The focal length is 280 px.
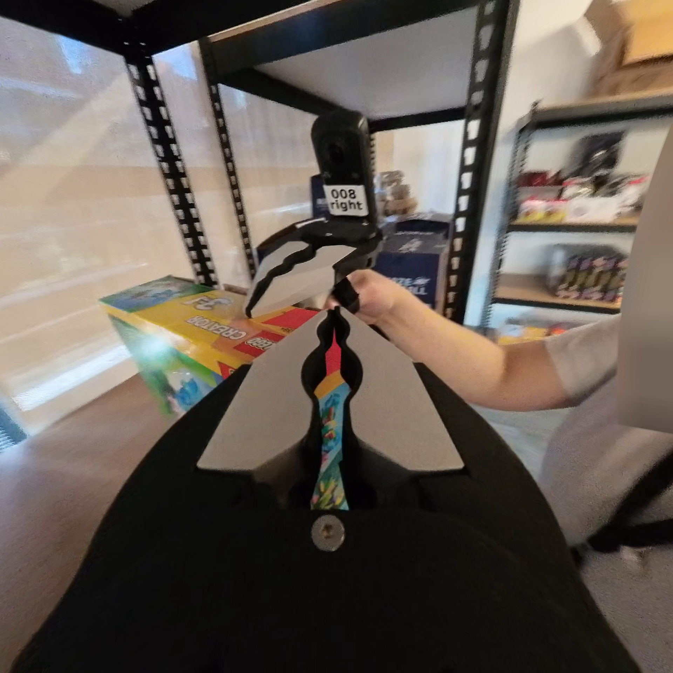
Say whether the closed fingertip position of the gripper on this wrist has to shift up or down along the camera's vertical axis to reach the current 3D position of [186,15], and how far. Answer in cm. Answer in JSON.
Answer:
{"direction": "up", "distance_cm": 49.6}

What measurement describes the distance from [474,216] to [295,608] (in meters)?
0.492

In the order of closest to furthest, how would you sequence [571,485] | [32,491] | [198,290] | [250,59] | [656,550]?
[198,290] < [656,550] < [571,485] < [32,491] < [250,59]

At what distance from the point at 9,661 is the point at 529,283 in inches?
113.63

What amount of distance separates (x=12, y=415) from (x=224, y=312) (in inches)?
20.75

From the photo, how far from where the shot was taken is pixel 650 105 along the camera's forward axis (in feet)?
5.134

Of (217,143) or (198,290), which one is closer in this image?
(198,290)

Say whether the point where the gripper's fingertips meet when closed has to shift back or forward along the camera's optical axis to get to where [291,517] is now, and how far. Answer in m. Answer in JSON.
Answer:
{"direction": "back", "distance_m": 0.100}

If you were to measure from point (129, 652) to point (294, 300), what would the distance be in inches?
6.29

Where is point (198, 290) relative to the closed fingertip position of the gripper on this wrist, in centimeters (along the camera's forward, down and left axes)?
(6.2, -2.1, 10.4)

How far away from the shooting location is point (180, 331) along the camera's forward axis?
0.524 feet

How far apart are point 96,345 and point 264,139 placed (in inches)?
28.18

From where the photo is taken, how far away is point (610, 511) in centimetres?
27.8

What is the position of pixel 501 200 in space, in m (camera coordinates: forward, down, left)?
(2.325, -1.121, -1.355)

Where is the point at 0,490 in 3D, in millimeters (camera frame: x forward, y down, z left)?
(375, 205, 447)

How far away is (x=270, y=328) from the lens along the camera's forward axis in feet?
0.506

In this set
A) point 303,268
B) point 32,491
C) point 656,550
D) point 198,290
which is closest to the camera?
point 303,268

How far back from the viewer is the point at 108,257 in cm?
52.6

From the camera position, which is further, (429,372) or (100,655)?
(429,372)

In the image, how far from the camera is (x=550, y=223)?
1.800 metres

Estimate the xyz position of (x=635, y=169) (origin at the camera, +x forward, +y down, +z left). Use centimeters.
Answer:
(196.1, -116.0, -207.7)

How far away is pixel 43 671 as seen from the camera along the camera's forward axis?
3.9cm

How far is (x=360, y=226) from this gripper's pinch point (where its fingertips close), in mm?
139

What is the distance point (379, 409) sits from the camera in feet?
0.259

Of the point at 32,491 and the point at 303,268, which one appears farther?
the point at 32,491

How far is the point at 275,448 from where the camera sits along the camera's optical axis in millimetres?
69

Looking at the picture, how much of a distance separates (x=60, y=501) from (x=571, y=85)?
3.128m
